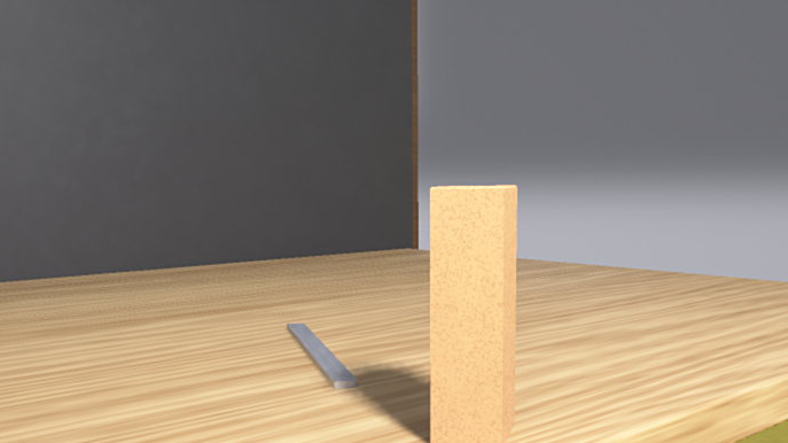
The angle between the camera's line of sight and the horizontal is 3°.
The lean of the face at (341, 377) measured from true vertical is 89°.
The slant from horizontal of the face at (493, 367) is 90°.
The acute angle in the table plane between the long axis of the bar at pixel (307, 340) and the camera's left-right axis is 74°.
